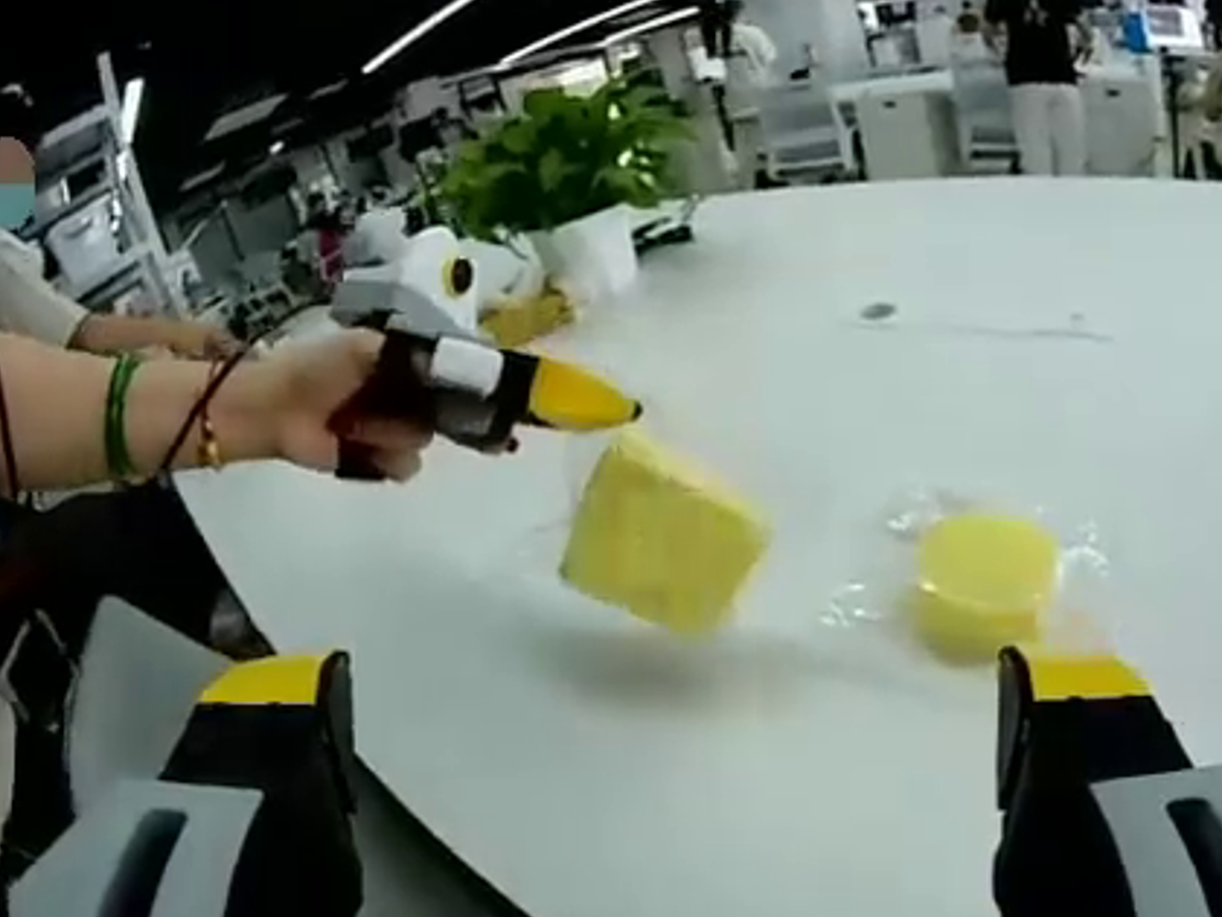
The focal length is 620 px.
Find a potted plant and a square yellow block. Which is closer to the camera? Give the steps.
Potted plant: pixel (562, 173), depth ≈ 74.3 cm
Square yellow block: pixel (664, 545), depth ≈ 26.8 cm
Comparison: 26.8 < 74.3
Closer: square yellow block
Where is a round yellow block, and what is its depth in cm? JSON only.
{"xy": [990, 566], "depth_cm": 26.5}
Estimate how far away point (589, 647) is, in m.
0.34
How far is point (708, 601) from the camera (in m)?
0.27
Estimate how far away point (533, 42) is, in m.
4.98
